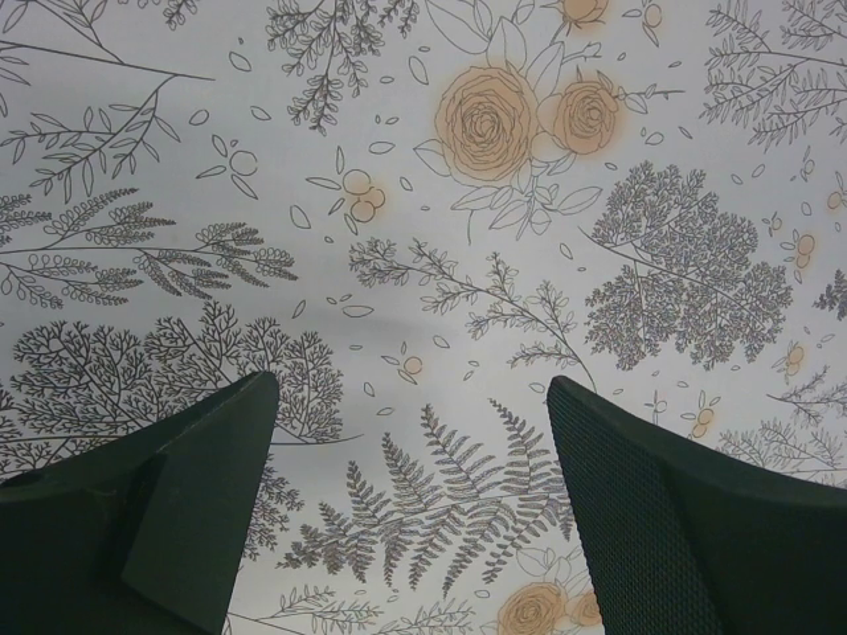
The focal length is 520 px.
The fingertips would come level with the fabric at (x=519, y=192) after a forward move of 81 millimetres.
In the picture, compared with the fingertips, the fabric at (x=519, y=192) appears higher.
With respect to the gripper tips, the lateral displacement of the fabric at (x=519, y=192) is 41 millimetres to the right.
